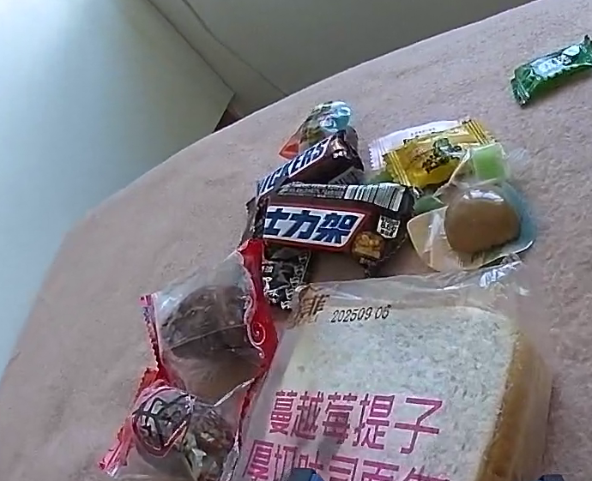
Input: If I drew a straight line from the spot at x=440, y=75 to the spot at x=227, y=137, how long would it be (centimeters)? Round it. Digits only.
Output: 18
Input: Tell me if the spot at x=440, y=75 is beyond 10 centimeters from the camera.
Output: Yes
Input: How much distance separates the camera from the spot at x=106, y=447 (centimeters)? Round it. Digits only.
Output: 25
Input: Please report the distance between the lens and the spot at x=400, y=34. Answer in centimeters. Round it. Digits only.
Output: 70
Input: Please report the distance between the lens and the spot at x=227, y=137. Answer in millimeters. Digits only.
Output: 392
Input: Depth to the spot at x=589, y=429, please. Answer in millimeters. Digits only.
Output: 115
